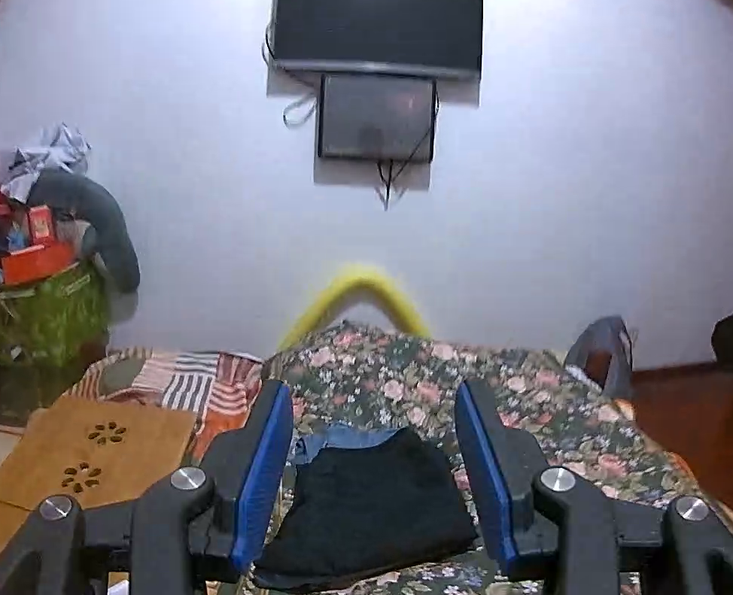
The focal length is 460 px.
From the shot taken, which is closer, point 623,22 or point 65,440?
point 65,440

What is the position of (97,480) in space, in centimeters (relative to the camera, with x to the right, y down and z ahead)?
(-45.3, 31.2, 64.0)

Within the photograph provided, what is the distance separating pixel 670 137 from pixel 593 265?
71.5 centimetres

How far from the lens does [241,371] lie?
1127 millimetres

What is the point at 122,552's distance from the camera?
2.54 inches

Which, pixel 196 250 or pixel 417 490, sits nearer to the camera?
pixel 417 490

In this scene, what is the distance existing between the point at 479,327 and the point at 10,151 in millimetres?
2044

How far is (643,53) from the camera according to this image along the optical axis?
1.535 meters

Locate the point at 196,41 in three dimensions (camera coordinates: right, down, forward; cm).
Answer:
(-63.6, -93.7, 143.8)

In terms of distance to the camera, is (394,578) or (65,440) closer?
(394,578)

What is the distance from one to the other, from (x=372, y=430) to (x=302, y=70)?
50.25 inches

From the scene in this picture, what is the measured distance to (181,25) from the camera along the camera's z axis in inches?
55.56

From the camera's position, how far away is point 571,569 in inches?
2.34

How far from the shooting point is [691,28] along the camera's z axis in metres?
1.498

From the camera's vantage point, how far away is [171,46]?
143.4 centimetres

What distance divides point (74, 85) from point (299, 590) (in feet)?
6.142

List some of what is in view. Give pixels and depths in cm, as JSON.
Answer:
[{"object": "folded blue denim garment", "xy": [345, 439], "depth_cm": 74.4}, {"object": "striped blanket", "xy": [179, 377], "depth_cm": 106.7}, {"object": "wooden lap desk", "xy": [89, 460], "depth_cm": 67.9}, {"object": "TV", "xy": [378, 16], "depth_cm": 140.0}]

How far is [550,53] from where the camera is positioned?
60.14 inches
